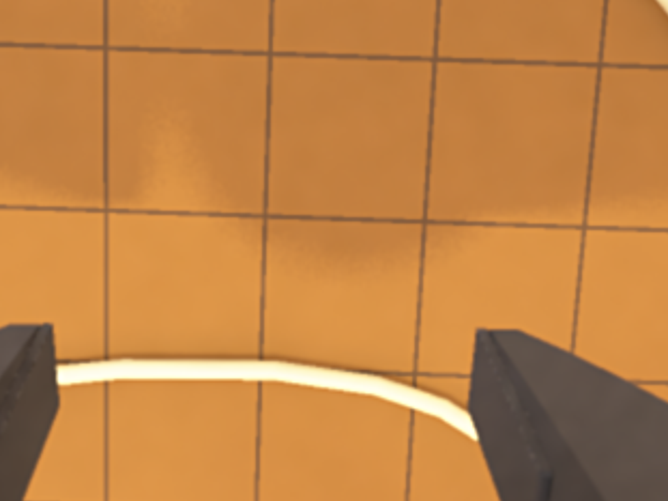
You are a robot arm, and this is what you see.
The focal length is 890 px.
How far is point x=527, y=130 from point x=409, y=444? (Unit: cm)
6.2 cm

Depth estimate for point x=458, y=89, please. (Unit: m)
0.156 m

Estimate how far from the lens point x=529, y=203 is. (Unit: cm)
16.1 cm

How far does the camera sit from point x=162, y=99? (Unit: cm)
15.4 cm

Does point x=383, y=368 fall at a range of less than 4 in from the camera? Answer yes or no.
no

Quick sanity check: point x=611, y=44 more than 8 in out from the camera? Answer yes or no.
no

